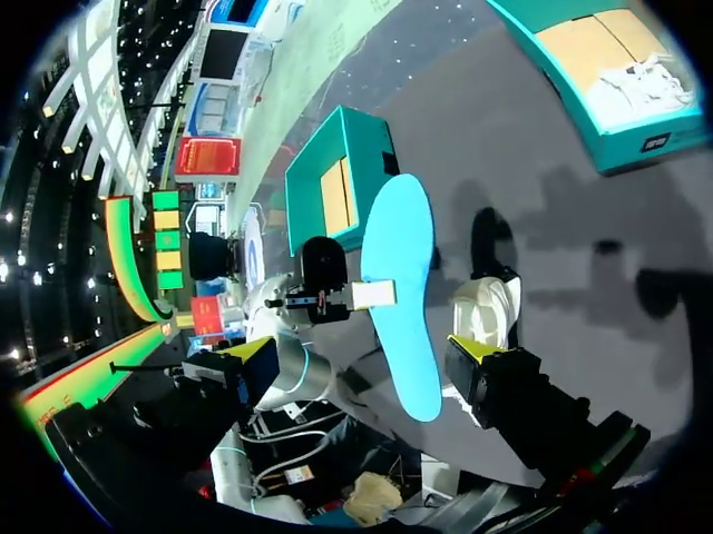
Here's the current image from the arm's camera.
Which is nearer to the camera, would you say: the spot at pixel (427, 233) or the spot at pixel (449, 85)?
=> spot at pixel (427, 233)
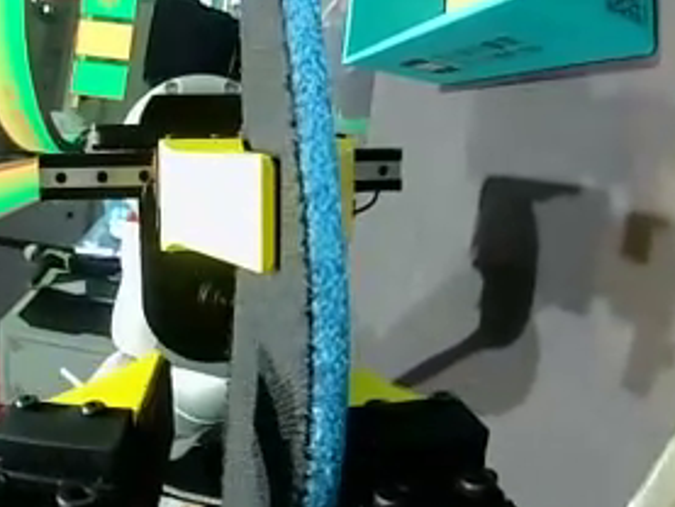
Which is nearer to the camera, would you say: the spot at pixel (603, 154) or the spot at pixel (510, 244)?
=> spot at pixel (603, 154)
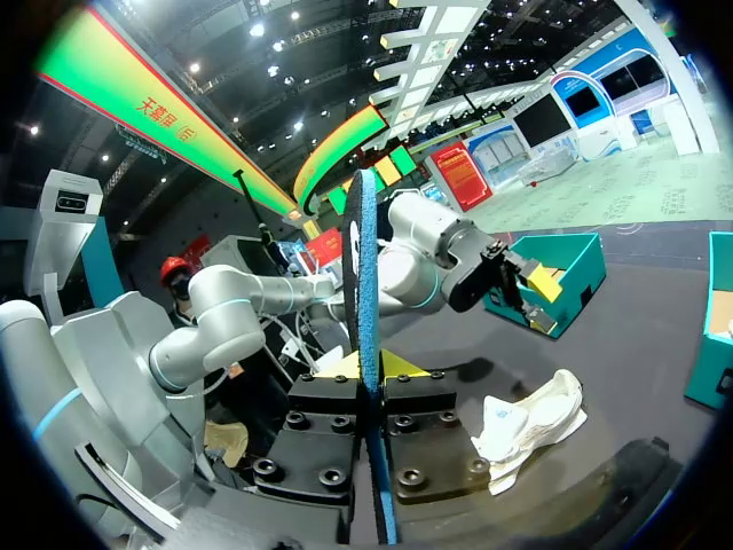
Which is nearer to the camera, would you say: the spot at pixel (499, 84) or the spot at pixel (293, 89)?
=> spot at pixel (293, 89)
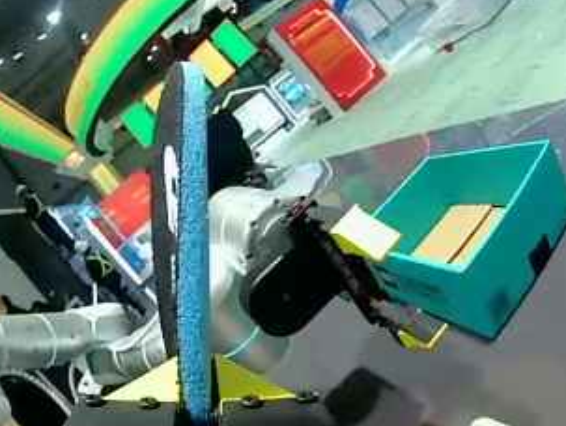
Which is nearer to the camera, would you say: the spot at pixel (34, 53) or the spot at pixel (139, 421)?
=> spot at pixel (139, 421)
